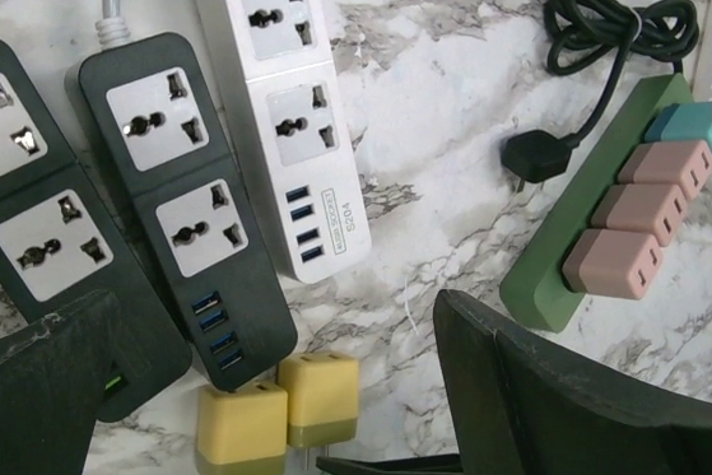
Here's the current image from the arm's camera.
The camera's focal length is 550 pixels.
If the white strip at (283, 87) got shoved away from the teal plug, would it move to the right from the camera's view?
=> No
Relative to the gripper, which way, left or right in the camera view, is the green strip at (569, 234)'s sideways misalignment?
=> Right
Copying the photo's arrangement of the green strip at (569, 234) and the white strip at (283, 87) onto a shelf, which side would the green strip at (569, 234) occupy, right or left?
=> Right
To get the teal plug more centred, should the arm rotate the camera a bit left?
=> No
